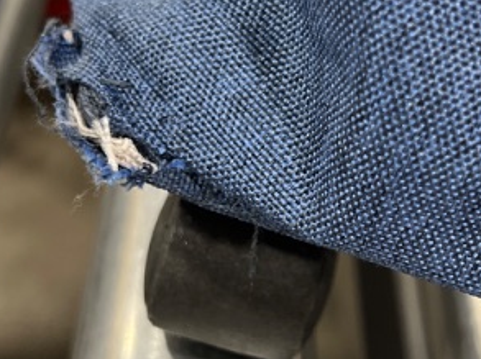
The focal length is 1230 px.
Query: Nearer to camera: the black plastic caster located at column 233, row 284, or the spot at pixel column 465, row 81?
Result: It looks like the spot at pixel column 465, row 81 is nearer.
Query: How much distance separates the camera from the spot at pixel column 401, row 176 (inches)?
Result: It's roughly 7.4 inches from the lens.
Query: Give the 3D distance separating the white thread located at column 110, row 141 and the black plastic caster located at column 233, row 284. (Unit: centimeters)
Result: About 4.3 centimeters, straight-line.
